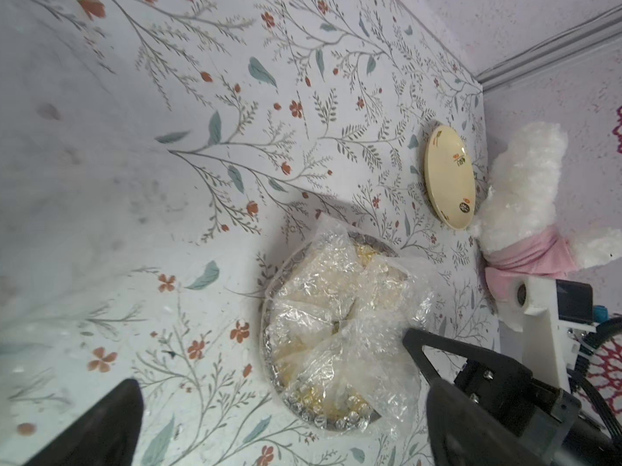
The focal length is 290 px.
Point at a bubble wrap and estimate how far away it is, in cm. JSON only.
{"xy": [361, 294], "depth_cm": 24.2}
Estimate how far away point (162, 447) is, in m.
0.186
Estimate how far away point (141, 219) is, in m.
0.192
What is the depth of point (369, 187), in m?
0.336
